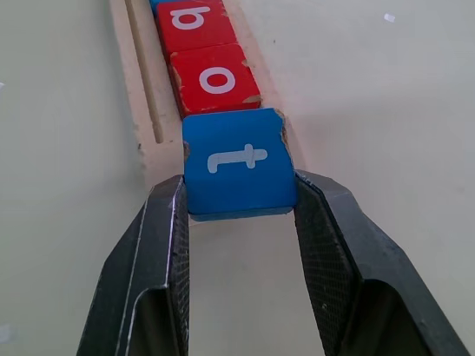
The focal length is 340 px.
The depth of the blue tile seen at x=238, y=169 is 0.097 meters.
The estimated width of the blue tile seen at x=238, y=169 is 0.030 meters.
